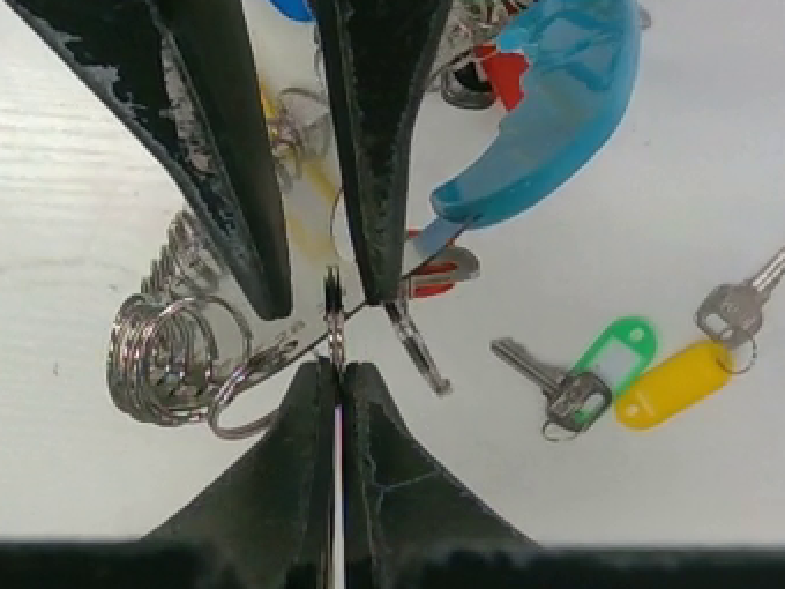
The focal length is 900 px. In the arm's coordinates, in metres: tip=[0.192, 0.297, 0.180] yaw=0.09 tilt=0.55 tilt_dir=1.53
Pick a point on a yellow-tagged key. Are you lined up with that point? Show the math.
Yellow-tagged key: pixel (679, 377)
Going straight down, the gripper lands at: (305, 162)
Gap right in the picture ≈ 0.143 m
Gap up in the picture ≈ -0.085 m
Picture right, in the arm's axes = (cos(yaw), sin(yaw)) = (cos(0.09), sin(0.09)) = (0.996, 0.090)
Picture up, in the arm's axes = (-sin(yaw), cos(yaw)) = (-0.090, 0.996)
Move = gap right × picture right + gap up × picture up = 0.143 × (0.996, 0.090) + (-0.085) × (-0.090, 0.996) = (0.150, -0.072) m
Goal = tip + move = (0.192, 0.297) + (0.150, -0.072) = (0.342, 0.225) m
Distance to move = √(0.150² + (-0.072)²) = 0.166 m
Lined up (within 0.02 m)? 0.166 ≥ 0.02, so no
